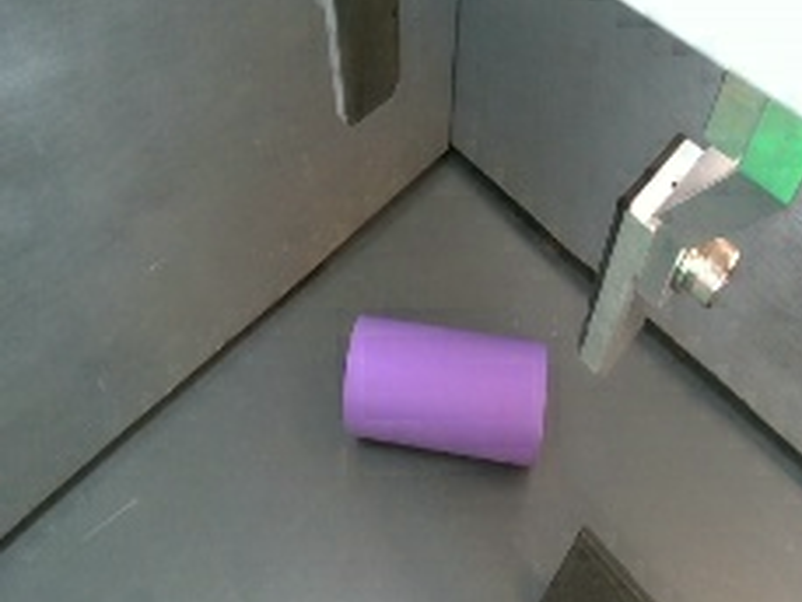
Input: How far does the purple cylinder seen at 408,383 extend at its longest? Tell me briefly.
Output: 10.0 centimeters end to end.
